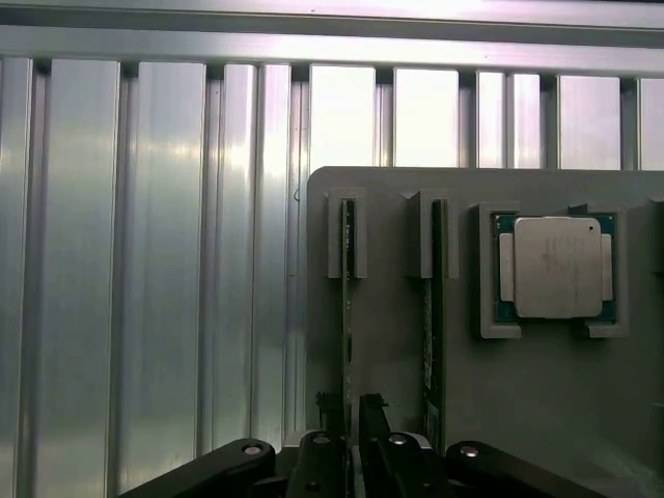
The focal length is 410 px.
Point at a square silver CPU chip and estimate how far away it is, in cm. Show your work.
Position in the image: (556, 248)
Edge pixels: (558, 217), (558, 319)
Size in pixels = 319 - 217 = 102 px
Real size ~ 4.3 cm
Distance from the camera = focal length * real size / size in pixels = 410 * 4.3 / 102 = 17.3 cm
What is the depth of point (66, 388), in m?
0.183
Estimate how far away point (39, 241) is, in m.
0.185
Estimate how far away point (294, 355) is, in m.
0.189
